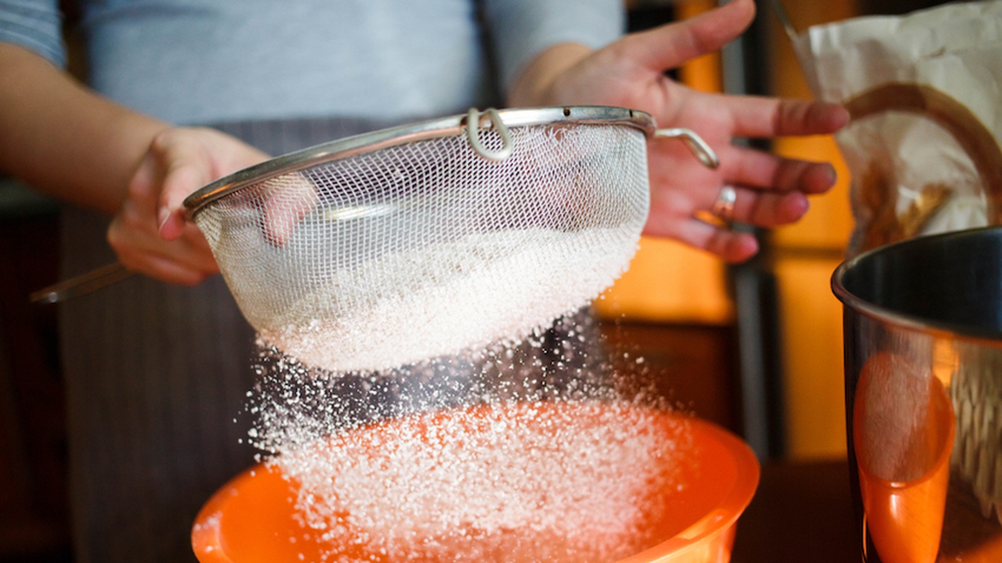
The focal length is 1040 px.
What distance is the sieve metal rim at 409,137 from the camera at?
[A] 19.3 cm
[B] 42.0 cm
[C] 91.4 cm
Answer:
B
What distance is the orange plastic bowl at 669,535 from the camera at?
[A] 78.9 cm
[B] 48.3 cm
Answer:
B
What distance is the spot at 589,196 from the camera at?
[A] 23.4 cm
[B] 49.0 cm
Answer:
B
